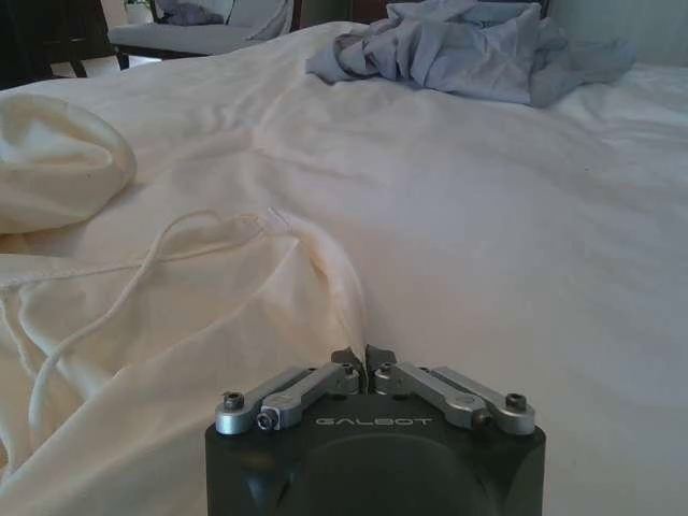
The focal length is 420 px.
> the depth at the spot at pixel [641, 40], in inches?
about 96 inches
> the depth at the spot at pixel [104, 232], in inches?
about 12 inches
> the depth at the spot at pixel [100, 61], in inches?
about 158 inches
